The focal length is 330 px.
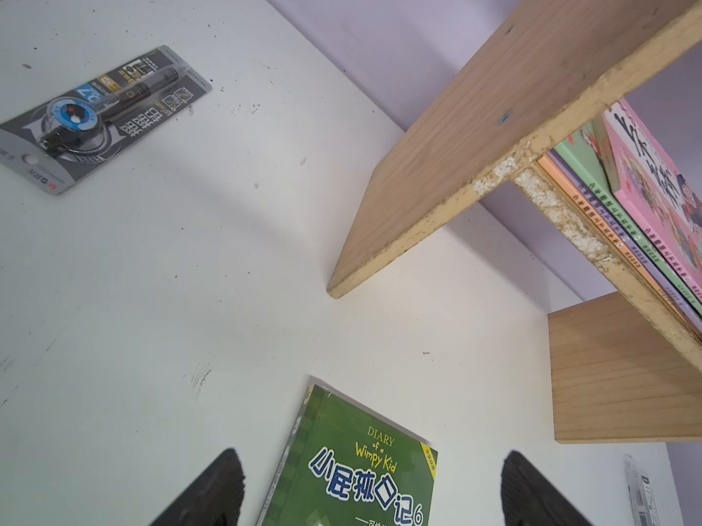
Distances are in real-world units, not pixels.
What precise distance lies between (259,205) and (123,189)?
107 mm

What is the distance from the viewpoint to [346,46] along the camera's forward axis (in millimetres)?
493

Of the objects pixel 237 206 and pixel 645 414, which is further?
pixel 645 414

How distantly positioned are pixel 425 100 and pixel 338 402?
432 millimetres

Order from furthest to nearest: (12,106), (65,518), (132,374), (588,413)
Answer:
(588,413) > (12,106) > (132,374) > (65,518)

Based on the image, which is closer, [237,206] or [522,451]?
[237,206]

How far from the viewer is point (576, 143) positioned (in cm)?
17.6

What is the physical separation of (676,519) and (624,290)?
2.196 feet

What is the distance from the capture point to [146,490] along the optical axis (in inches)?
8.23

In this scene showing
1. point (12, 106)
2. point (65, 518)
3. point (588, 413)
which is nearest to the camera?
point (65, 518)

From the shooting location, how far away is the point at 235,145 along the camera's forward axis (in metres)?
0.349

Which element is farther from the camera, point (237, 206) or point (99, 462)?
point (237, 206)

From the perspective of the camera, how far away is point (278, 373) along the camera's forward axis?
280 mm

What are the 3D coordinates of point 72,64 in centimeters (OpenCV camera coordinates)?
(-22.9, -15.3, 29.5)

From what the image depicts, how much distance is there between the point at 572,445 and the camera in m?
0.455

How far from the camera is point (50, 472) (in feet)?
0.630

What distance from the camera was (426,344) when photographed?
14.96 inches

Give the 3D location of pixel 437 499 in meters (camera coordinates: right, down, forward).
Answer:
(0.086, 0.218, 0.309)

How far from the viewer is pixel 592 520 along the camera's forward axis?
416 mm

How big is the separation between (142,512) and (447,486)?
26.3 centimetres

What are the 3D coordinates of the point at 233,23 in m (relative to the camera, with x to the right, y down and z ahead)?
(-0.138, -0.269, 0.417)

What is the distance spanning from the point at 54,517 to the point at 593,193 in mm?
344

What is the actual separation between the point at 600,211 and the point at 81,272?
1.107ft
